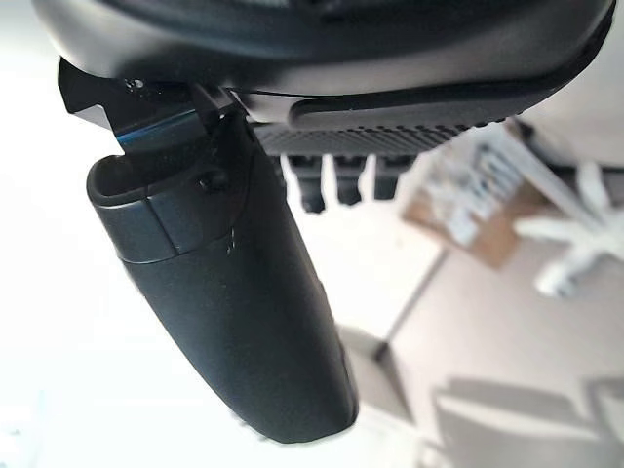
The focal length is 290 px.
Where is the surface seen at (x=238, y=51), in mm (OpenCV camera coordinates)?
(-11, -30, 46)

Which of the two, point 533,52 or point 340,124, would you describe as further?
point 340,124

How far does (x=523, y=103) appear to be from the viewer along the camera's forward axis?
2.50 inches

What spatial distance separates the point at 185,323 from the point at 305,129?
0.055m

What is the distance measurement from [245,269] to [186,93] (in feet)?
0.114

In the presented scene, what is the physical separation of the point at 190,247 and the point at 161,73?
0.031 meters

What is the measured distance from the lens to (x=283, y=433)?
0.078 meters

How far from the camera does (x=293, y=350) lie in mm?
72

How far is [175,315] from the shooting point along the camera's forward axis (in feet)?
0.201

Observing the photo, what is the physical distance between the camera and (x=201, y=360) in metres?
0.067

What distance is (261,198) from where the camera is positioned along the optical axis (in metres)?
0.064

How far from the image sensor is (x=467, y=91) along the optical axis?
5.8 cm

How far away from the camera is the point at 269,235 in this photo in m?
0.065

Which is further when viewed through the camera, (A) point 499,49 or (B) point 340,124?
(B) point 340,124

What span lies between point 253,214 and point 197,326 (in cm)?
2.7

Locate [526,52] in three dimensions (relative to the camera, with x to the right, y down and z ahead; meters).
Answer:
(0.037, -0.033, 0.050)

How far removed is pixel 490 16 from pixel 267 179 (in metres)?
0.054

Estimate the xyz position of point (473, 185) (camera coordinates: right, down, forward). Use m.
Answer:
(0.421, -0.149, 0.756)

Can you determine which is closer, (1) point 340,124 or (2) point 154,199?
(2) point 154,199

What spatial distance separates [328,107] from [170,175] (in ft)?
0.125

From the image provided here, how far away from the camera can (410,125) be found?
0.247 feet
